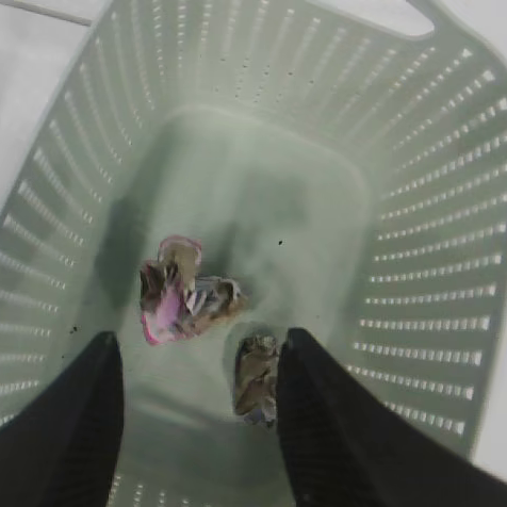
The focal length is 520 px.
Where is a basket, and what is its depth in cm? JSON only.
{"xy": [337, 154], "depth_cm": 26.2}
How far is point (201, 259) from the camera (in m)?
0.25
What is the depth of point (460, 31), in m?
0.18
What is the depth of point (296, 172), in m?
0.26
